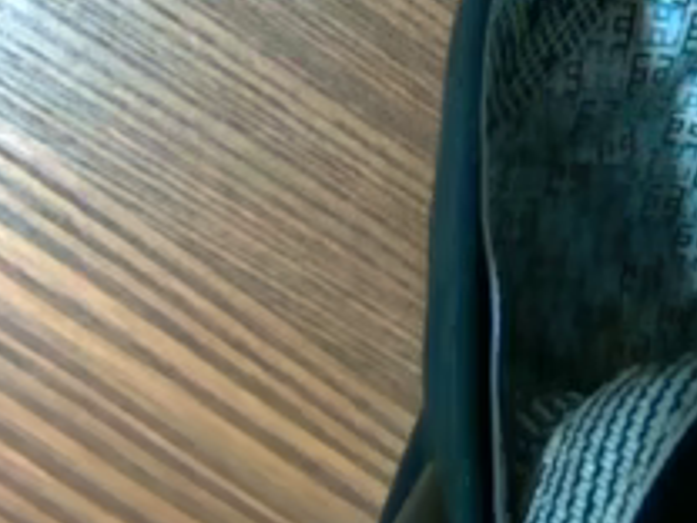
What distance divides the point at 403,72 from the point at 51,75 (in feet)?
0.167

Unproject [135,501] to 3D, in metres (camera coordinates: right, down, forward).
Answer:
(-0.036, 0.041, 0.203)

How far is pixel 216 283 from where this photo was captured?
17.6 cm

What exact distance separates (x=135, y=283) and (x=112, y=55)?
0.125ft

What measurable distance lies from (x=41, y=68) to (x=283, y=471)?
0.255 ft

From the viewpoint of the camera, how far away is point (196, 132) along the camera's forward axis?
162mm

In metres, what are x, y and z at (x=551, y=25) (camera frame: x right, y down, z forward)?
(0.024, -0.028, 0.126)

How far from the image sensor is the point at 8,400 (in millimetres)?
195

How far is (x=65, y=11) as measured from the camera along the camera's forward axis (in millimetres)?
156

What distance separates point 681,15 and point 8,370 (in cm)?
12.5

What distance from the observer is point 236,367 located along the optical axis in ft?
0.601

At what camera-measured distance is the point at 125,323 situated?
18.3cm

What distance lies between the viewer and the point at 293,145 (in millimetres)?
160

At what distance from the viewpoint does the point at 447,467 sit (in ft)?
0.290

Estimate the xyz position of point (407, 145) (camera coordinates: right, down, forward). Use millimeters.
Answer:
(9, -17, 157)

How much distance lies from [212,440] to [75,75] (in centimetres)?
6.6

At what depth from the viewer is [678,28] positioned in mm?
127
